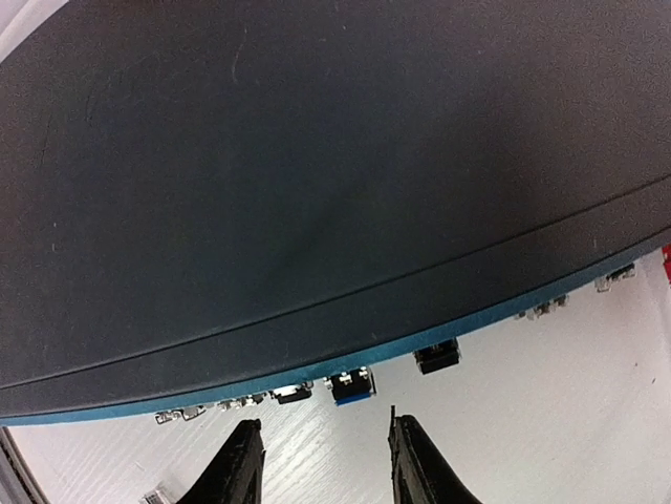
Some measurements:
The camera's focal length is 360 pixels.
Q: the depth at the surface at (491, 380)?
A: 12.6 centimetres
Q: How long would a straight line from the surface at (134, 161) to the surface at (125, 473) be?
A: 16.0 centimetres
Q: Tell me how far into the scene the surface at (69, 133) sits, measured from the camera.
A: 14.3 centimetres
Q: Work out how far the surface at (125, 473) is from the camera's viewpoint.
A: 14.9 centimetres
